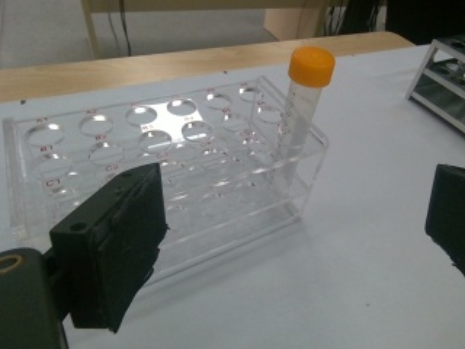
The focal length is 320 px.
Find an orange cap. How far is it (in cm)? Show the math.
Position in the image: (313, 61)
Endpoints: (290, 61), (331, 71)
Size in the image = √((331 - 290)² + (71 - 61)²) = 42 px
Physical size ≈ 1.9 cm
Depth = focal length × physical size / size in the image = 320 × 1.9 / 42 = 14.5 cm
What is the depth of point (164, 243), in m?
0.184
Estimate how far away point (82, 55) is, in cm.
167.7
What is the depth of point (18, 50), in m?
1.630
